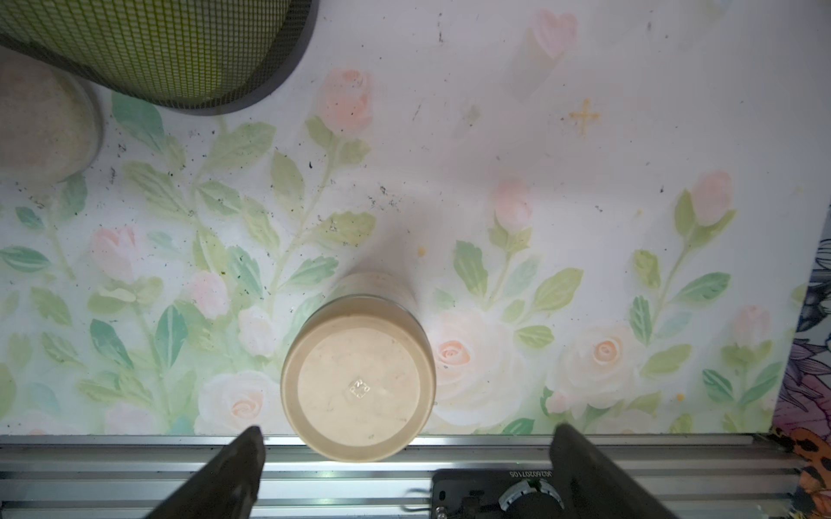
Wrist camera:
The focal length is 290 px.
> need to line the fingers up with the beige-lidded jar at pixel <359, 368>, which way, left or right?
Should be left.
> Forward gap along the gripper's axis between gripper tips and the beige-lidded jar at pixel <359, 368>?
Looks like 0.052m.
